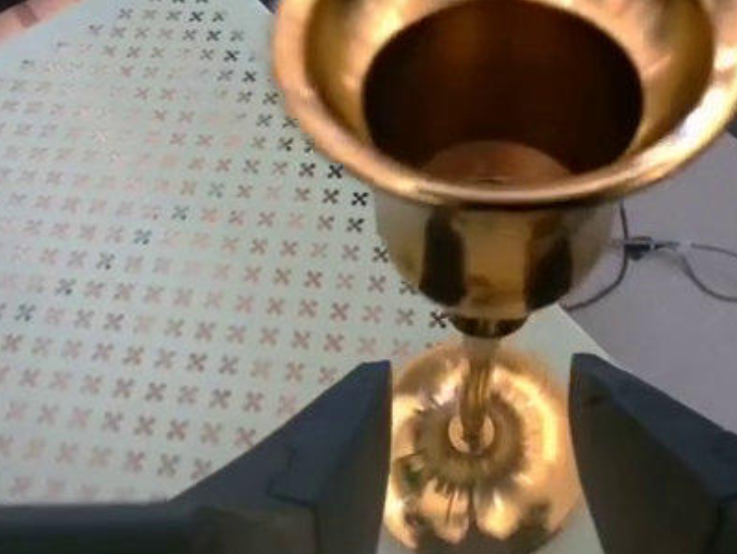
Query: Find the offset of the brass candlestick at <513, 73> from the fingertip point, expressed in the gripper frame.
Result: The fingertips need to go 0.3cm right, 5.3cm up and 0.7cm forward.
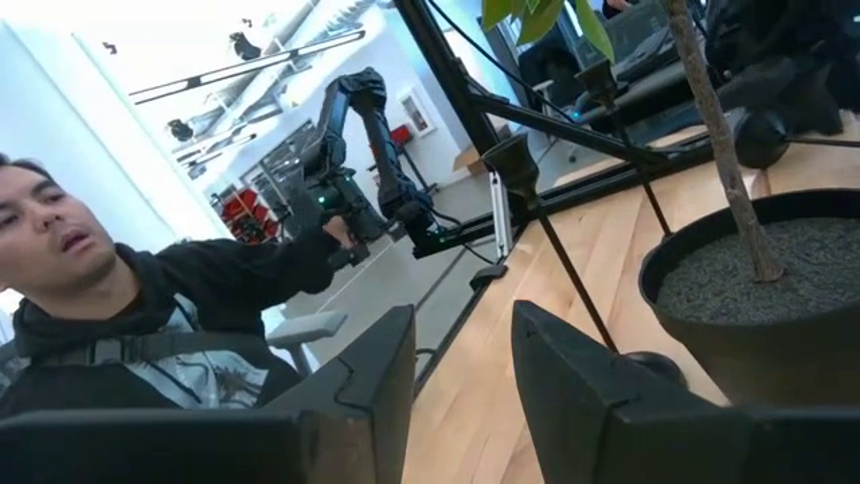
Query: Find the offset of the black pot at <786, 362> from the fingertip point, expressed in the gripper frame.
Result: The fingertips need to go 14.7cm right, 5.9cm down and 6.3cm forward.
